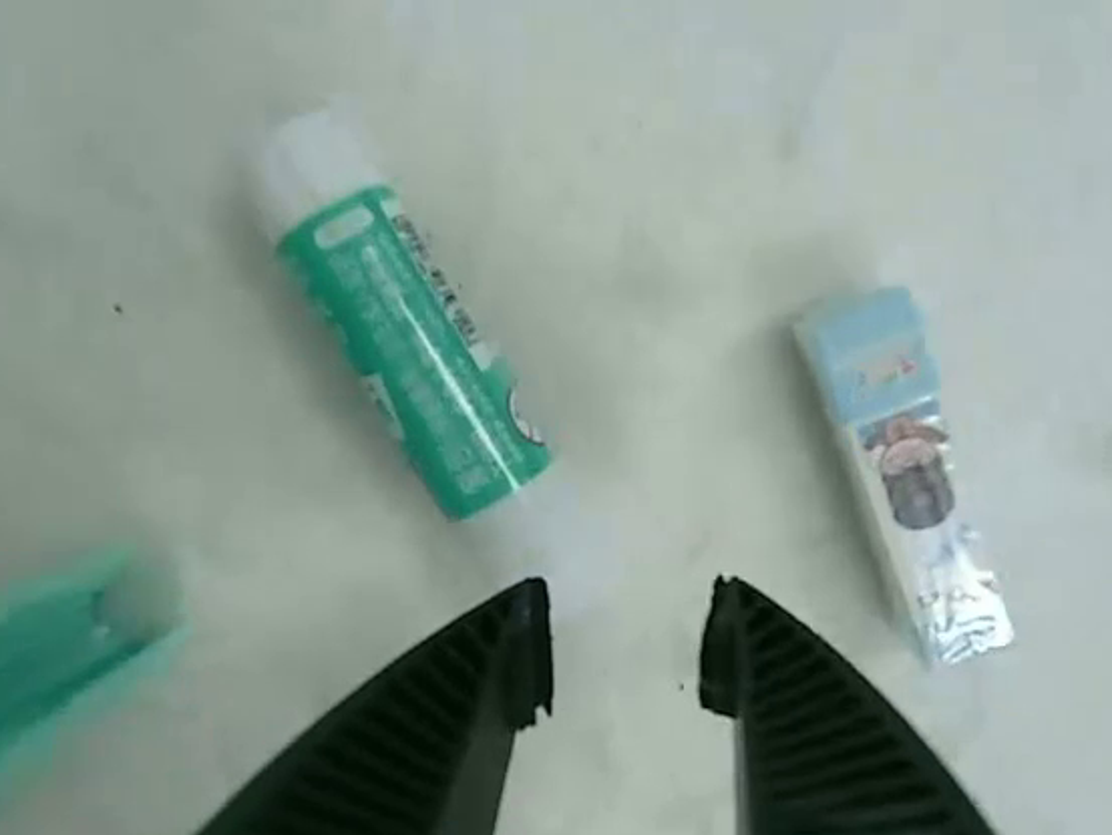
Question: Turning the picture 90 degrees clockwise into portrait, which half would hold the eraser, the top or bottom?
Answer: bottom

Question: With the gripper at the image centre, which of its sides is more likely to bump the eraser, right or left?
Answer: right

